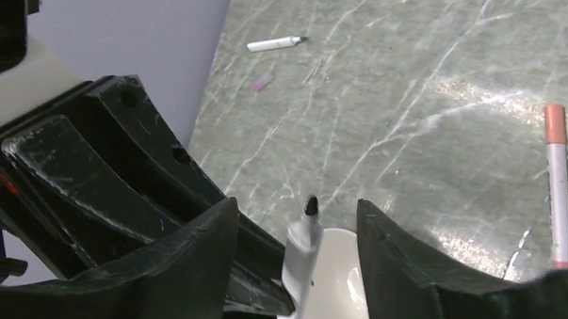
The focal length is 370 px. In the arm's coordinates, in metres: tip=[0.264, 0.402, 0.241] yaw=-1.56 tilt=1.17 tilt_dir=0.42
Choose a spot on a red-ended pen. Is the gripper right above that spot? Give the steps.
Red-ended pen: at (558, 183)
Going straight down, the gripper lands at: (486, 210)
Error right in the picture ≈ 0.054 m
Error up in the picture ≈ 0.018 m
Picture right, in the arm's axes = (cos(yaw), sin(yaw)) = (cos(-1.56), sin(-1.56)) = (0.011, -1.000)
Picture up, in the arm's axes = (-sin(yaw), cos(yaw)) = (1.000, 0.011)
Move = error right × picture right + error up × picture up = 0.054 × (0.011, -1.000) + 0.018 × (1.000, 0.011) = (0.019, -0.054) m
Target = tip + move = (0.264, 0.402) + (0.019, -0.054) = (0.283, 0.348) m
Length of the move = √(0.019² + (-0.054)²) = 0.057 m
Lined up (within 0.02 m)? 0.057 ≥ 0.02, so no
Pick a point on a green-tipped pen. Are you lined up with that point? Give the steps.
Green-tipped pen: at (276, 44)
Going straight down, the gripper lands at: (486, 210)
Error right in the picture ≈ -0.247 m
Error up in the picture ≈ 0.219 m
Picture right, in the arm's axes = (cos(yaw), sin(yaw)) = (cos(-1.56), sin(-1.56)) = (0.011, -1.000)
Picture up, in the arm's axes = (-sin(yaw), cos(yaw)) = (1.000, 0.011)
Move = error right × picture right + error up × picture up = -0.247 × (0.011, -1.000) + 0.219 × (1.000, 0.011) = (0.216, 0.249) m
Target = tip + move = (0.264, 0.402) + (0.216, 0.249) = (0.480, 0.651) m
Length of the move = √(0.216² + 0.249²) = 0.330 m
Lined up (within 0.02 m)? 0.330 ≥ 0.02, so no
